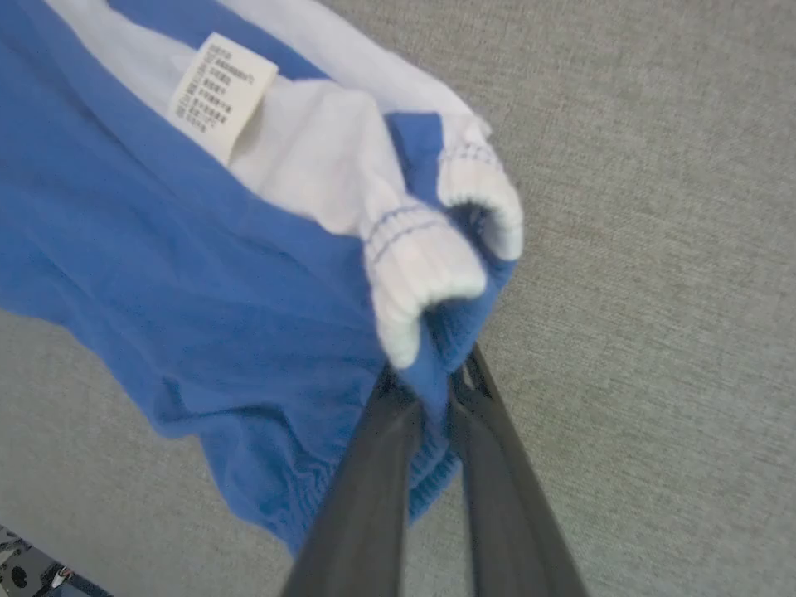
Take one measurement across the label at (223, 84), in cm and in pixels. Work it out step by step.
Real size ≈ 2.7 cm
Endpoints: (193, 140), (244, 47)
Size in the image = √((244 − 193)² + (140 − 47)²) = 106 px
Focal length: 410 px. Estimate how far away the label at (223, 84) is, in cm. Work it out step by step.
Depth = focal length × real size ÷ size in the image = 410 × 2.7 ÷ 106 = 10.4 cm
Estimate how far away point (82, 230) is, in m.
0.12
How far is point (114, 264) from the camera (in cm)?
11.6
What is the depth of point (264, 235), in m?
0.11
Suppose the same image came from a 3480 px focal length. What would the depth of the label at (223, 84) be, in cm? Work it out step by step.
Depth = focal length × real size ÷ size in the image = 3480 × 2.7 ÷ 106 = 88.6 cm
